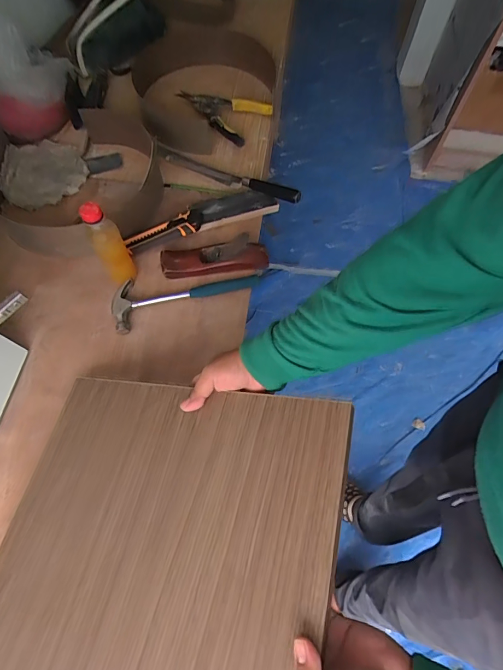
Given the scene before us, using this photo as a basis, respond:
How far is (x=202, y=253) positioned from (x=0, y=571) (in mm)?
557

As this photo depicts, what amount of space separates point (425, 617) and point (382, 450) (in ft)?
2.12

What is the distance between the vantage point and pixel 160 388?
553mm

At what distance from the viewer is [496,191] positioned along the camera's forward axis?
26.5 centimetres

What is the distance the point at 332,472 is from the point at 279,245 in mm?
1200

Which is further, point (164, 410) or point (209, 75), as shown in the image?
point (209, 75)

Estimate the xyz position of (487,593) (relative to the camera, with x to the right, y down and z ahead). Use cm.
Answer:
(27.4, 30.0, 45.9)

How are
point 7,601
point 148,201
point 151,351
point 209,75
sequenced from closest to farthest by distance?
point 7,601 < point 151,351 < point 148,201 < point 209,75

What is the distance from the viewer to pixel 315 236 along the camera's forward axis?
1.53m

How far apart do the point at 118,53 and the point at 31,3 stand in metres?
0.28

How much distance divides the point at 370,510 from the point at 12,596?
80.1 centimetres

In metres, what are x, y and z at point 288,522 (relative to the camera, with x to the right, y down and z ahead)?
(0.037, 0.188, 0.397)

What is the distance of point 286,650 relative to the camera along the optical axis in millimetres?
360

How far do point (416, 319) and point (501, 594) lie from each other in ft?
1.12

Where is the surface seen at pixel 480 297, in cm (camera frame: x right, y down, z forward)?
(18.0, -3.0, 31.0)

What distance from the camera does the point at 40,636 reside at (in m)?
0.46

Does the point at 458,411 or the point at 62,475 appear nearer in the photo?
the point at 62,475

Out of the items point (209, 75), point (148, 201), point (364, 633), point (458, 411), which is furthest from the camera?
point (209, 75)

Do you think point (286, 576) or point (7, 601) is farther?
point (7, 601)

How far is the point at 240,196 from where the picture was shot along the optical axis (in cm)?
80.0

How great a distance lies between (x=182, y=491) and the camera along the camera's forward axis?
46.8cm

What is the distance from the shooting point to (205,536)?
0.43 m

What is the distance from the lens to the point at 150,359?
0.67 m
